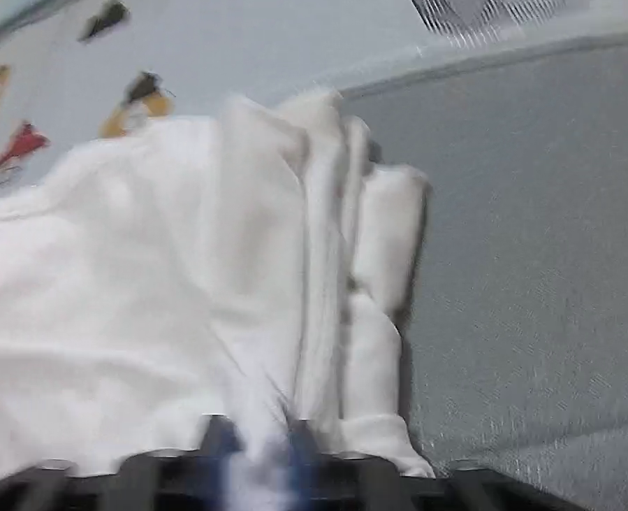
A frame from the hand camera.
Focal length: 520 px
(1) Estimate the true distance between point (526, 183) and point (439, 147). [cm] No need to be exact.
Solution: 5 cm
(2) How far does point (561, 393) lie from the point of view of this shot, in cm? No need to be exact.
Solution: 18 cm
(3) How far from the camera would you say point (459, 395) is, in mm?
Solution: 194 mm
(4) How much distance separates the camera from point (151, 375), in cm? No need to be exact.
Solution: 16 cm
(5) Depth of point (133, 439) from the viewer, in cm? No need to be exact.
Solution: 16 cm
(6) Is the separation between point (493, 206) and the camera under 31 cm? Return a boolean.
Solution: true
